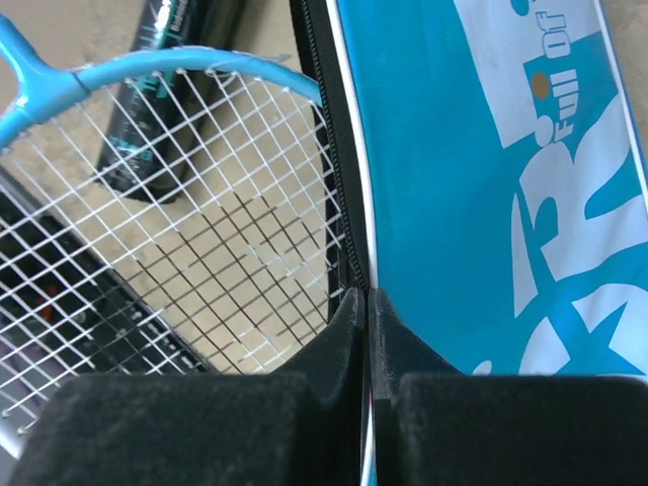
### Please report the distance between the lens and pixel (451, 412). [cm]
3.1 cm

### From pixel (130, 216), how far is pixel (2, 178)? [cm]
20.1 cm

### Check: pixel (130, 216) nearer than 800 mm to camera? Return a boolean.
True

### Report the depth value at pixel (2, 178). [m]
0.545 m

